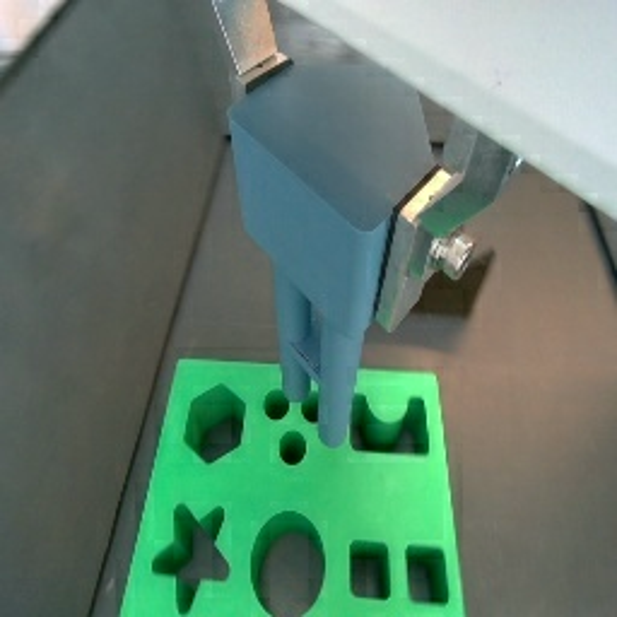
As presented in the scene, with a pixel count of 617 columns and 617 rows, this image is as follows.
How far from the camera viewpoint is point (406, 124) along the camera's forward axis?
0.134 meters

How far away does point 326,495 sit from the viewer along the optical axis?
0.928ft

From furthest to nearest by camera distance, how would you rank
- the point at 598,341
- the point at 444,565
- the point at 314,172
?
1. the point at 598,341
2. the point at 444,565
3. the point at 314,172

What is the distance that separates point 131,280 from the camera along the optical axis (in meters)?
0.389

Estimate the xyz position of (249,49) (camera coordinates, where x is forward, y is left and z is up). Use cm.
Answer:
(13.0, 1.8, 6.8)

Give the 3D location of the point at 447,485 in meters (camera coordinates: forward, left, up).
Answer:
(0.283, -0.110, -0.099)

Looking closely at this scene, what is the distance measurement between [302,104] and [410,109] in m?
0.040

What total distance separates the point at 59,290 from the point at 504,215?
503 mm

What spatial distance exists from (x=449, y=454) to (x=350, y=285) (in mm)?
265

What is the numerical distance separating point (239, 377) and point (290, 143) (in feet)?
0.730

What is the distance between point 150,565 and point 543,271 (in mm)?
457

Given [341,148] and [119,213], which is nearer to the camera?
[341,148]

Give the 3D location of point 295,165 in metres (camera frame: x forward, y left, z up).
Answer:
(0.129, 0.002, 0.037)

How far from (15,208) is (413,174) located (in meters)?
0.351

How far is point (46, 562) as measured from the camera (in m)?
0.282

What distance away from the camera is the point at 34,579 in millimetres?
274

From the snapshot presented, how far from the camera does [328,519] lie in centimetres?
27.5

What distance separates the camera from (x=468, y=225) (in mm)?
473

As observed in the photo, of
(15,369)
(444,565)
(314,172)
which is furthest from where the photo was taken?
(15,369)

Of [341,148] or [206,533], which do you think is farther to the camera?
[206,533]

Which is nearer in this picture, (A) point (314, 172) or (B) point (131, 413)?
(A) point (314, 172)

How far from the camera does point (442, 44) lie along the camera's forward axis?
7.2 cm

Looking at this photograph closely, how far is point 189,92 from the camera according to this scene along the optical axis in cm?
52.5
